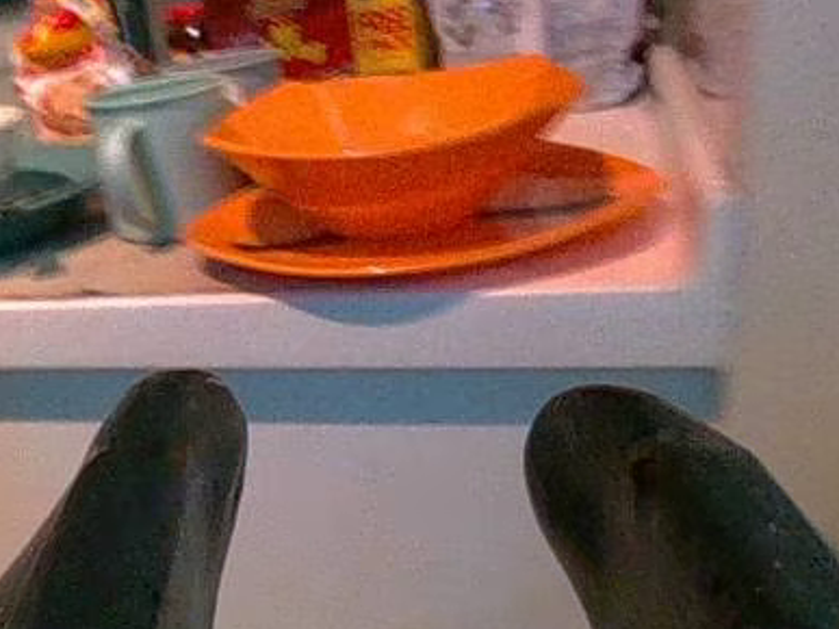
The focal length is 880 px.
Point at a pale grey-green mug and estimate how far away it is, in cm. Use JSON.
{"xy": [155, 157], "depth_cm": 45.4}
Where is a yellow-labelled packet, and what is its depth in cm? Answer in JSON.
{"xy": [380, 18], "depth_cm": 65.0}
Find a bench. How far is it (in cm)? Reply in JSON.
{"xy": [285, 330], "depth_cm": 37.8}
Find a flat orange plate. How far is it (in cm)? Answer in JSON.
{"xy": [423, 233], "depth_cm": 40.1}
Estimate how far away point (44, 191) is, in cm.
55.4
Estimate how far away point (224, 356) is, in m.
0.39
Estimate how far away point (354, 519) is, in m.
0.43
